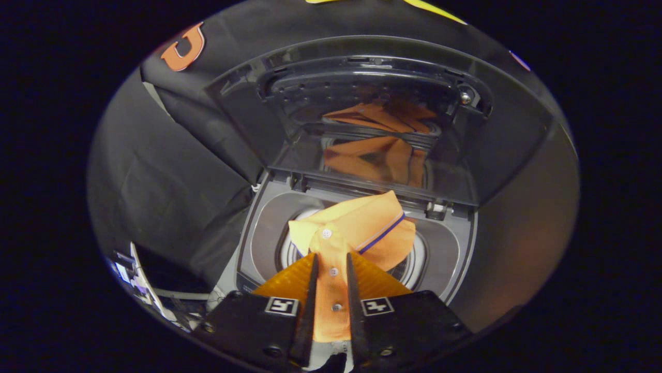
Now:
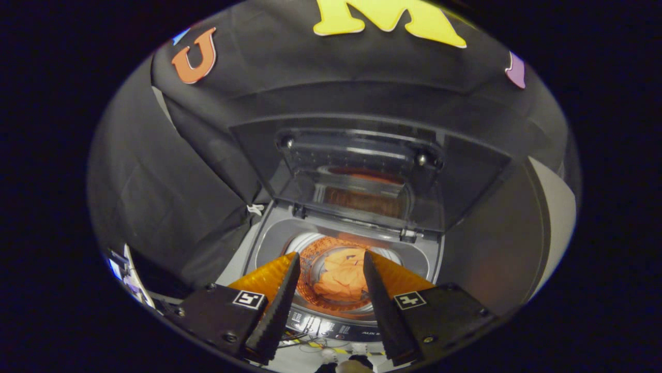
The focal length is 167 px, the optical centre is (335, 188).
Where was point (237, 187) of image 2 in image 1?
[240, 168]
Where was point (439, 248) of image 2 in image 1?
[471, 227]
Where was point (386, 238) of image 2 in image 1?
[409, 214]
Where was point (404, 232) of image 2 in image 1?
[431, 206]
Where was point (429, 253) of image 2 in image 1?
[460, 233]
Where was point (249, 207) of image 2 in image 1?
[254, 187]
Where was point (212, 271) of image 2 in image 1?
[220, 259]
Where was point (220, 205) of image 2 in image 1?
[223, 188]
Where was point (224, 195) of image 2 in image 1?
[227, 177]
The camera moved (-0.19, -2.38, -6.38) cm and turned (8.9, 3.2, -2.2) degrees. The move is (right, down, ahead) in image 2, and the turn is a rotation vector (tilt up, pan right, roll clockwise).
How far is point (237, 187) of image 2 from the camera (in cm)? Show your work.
In image 1: (240, 168)
Lens distortion: too large to triangulate
Depth: about 92.7 cm
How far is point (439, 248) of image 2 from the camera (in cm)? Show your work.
In image 1: (471, 227)
Lens distortion: too large to triangulate
Depth: about 24.5 cm
